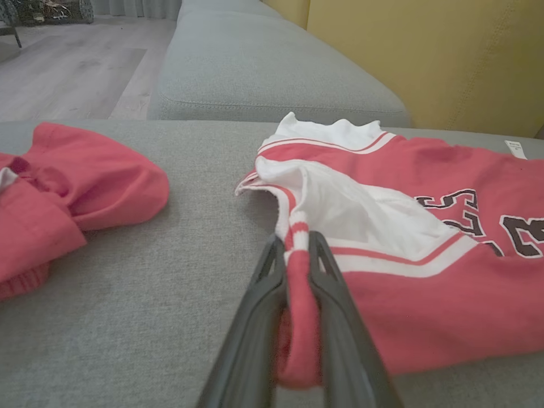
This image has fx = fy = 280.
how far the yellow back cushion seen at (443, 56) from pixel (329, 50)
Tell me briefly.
Roughly 0.39 m in a straight line.
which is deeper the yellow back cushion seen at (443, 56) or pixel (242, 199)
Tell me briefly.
It would be the yellow back cushion seen at (443, 56).
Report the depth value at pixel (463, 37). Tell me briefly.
Looks like 0.51 m.
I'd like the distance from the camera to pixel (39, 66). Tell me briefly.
Maybe 1.54 m.
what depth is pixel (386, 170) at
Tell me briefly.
Depth: 0.26 m.
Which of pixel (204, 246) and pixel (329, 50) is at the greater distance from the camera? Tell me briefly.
Pixel (329, 50), I'd say.
